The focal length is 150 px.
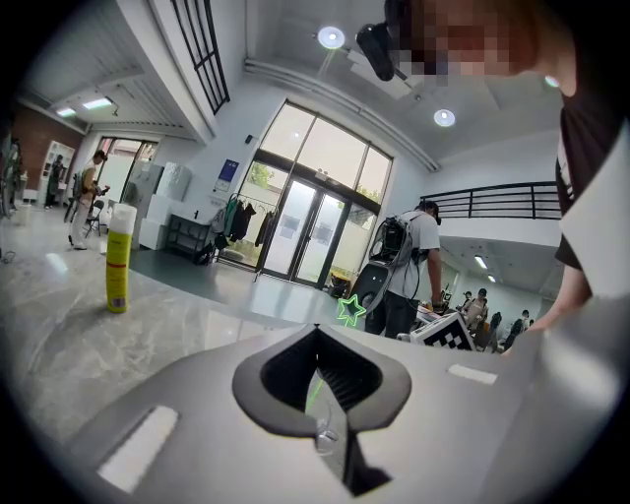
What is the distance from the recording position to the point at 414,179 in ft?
12.44

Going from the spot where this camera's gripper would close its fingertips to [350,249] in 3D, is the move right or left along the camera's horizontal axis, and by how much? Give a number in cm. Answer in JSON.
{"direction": "right", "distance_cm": 94.5}

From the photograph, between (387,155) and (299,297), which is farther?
(387,155)

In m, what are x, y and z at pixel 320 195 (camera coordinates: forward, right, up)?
(3.457, 0.143, 1.363)

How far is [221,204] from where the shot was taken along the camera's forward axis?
8.566 feet

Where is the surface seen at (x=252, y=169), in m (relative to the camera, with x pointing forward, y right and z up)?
(2.982, -1.406, 1.862)

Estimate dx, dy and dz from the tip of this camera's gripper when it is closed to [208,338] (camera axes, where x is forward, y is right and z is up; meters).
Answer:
(0.170, -0.261, -0.153)

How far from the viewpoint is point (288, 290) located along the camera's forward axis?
2.94 m

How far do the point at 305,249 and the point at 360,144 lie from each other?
335.8 centimetres

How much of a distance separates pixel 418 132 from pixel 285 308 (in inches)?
231.03

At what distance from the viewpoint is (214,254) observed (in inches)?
104.90

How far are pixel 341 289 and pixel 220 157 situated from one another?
3.99m

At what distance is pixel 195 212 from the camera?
2451 millimetres

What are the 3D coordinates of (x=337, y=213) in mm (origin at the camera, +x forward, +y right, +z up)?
(3623, 566, 966)

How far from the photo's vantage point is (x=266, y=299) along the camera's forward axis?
7.233ft

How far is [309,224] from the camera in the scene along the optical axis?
3482mm

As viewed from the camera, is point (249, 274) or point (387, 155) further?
point (387, 155)

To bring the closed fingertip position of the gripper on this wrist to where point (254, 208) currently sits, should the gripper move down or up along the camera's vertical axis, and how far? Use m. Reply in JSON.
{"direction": "up", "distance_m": 0.977}

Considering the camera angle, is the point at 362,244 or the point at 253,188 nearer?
the point at 253,188

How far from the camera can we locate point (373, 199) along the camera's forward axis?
381.1 centimetres

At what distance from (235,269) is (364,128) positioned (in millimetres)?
4725

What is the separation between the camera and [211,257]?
259.0 cm

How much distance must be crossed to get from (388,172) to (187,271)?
5294 millimetres

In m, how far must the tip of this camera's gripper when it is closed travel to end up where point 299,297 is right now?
2.79

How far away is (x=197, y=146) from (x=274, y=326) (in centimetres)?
386.5
